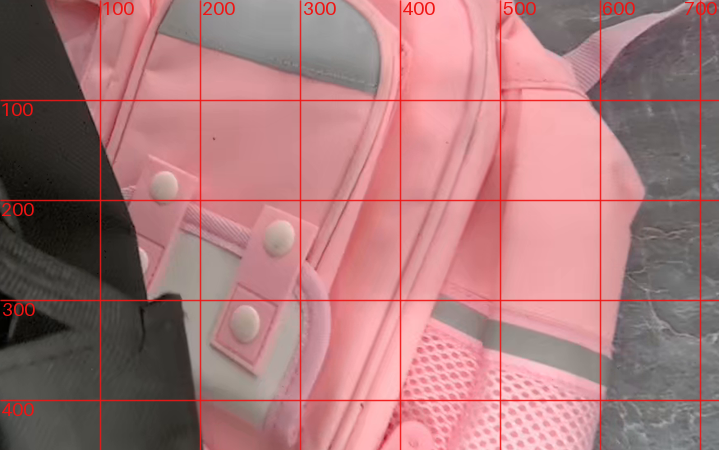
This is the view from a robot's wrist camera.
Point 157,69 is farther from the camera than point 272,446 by 0.047 m.
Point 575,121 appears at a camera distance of 0.205 m.
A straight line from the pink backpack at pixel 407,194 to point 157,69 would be 0.122 m long.
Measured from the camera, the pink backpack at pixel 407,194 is 0.203 m away.
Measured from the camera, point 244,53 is 0.228 m away.
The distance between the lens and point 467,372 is 0.197 m.
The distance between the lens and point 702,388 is 0.225 m.
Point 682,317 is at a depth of 0.232 m.
